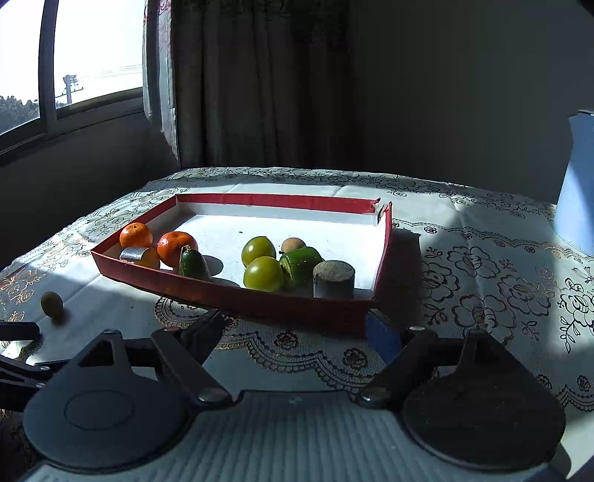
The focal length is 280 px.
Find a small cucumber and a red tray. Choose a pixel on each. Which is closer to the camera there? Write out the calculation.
Small cucumber: pixel (193, 264), depth ≈ 23.9 cm
Red tray: pixel (230, 294), depth ≈ 20.7 cm
Compare the depths: 20.7 < 23.9
Answer: red tray
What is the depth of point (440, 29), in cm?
76.8
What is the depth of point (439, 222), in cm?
35.5
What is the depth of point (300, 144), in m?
1.015
